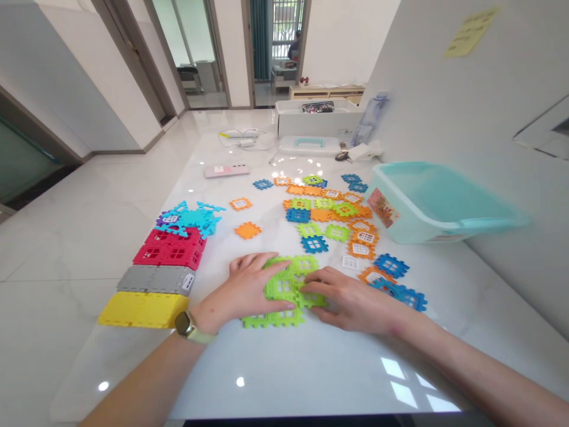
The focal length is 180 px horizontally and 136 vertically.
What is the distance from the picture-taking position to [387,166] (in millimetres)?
458

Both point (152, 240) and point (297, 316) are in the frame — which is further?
point (152, 240)

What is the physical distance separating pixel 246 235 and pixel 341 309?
0.248 metres

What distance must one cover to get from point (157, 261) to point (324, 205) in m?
0.406

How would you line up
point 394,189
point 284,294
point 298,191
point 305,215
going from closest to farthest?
1. point 284,294
2. point 394,189
3. point 305,215
4. point 298,191

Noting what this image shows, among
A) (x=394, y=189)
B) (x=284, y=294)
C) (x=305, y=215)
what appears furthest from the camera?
(x=305, y=215)

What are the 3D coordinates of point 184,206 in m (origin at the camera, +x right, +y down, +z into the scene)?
(-0.231, -0.021, 0.401)

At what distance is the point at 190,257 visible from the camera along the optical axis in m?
0.317

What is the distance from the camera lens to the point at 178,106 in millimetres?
2994

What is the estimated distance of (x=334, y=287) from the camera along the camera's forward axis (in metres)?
0.274

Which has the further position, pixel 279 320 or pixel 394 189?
pixel 394 189

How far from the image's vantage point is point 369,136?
712mm

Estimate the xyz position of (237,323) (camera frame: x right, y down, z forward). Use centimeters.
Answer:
(-7.5, 23.1, 28.7)

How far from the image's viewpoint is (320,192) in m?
0.547

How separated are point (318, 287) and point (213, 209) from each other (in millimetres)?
293

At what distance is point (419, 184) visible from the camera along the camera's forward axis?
19.08 inches

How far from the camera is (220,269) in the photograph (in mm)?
354

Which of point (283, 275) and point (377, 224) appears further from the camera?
point (377, 224)

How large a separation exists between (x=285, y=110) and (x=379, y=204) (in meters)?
0.759

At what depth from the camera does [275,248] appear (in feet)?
1.295

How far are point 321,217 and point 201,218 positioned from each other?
283mm

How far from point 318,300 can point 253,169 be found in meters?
0.522

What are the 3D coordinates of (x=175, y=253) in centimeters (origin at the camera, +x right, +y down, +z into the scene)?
(-20.3, 9.9, 32.0)
